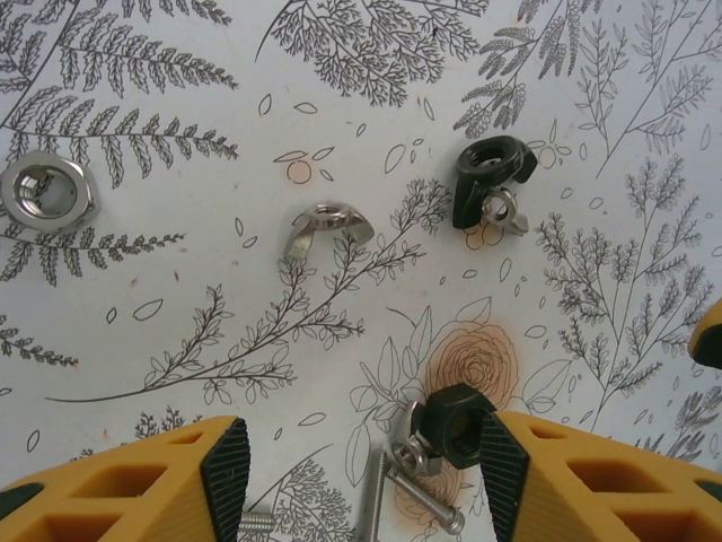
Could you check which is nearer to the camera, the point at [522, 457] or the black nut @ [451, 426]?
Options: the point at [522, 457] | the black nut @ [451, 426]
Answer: the point at [522, 457]
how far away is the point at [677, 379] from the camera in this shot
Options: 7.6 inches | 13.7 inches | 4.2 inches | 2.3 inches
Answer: 7.6 inches
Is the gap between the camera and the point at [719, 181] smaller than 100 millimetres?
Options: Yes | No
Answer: No
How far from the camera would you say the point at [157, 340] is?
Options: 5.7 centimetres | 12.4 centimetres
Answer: 12.4 centimetres
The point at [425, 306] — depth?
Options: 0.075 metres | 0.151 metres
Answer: 0.151 metres
